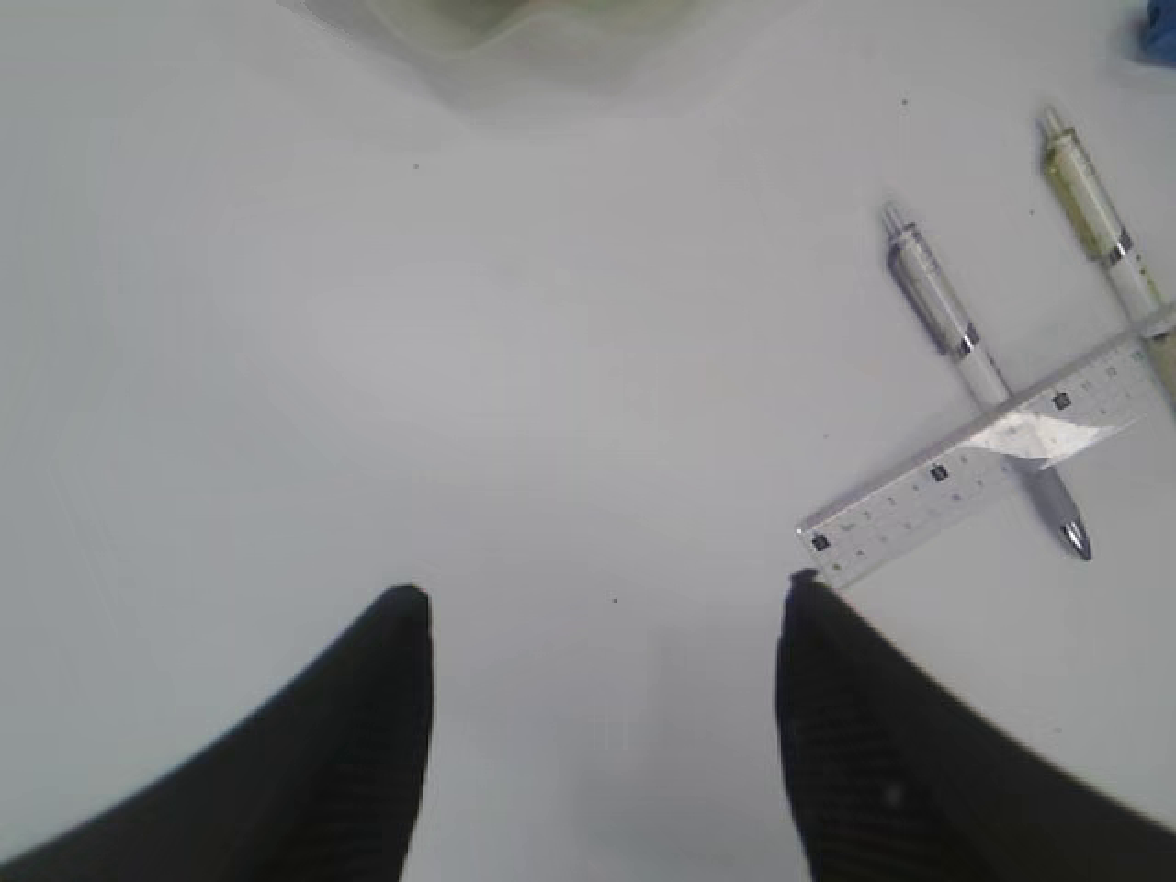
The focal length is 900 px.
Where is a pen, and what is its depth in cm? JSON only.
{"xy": [915, 271], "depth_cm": 33.2}
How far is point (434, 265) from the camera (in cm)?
33.9
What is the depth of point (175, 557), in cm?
33.2
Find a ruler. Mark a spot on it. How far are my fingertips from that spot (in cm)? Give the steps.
Where the fingertips would meet: pixel (606, 648), depth ≈ 12.0 cm
Ruler: pixel (1105, 390), depth ≈ 32.4 cm
Ahead = object depth - fingertip depth = 32.4 - 12.0 = 20.4 cm
Right of the fingertips ≈ 18.1 cm
Down from the fingertips ≈ -3.9 cm
Straight-line distance = √(ahead² + right² + down²) = √(20.4² + 18.1² + (-3.9)²) = 27.5 cm
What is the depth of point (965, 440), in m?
0.33
